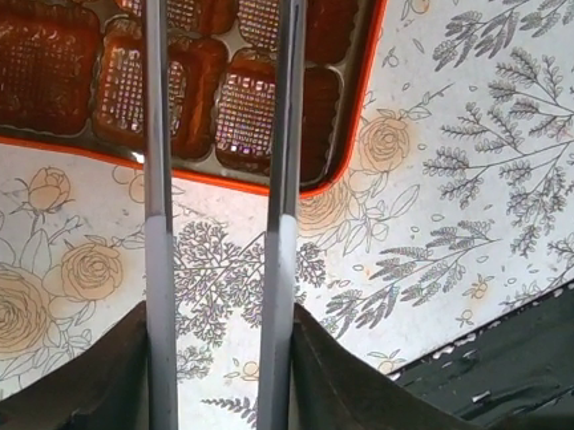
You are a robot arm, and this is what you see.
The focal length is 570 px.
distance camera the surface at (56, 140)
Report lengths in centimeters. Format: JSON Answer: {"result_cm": 18.0}
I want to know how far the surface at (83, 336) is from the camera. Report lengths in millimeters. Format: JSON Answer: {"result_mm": 247}
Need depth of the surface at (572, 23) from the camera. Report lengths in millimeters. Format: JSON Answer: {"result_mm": 302}
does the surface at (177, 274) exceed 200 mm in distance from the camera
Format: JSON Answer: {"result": true}
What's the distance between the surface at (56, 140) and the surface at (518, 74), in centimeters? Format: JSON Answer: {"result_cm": 22.6}
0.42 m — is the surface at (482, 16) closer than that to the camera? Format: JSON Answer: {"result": true}
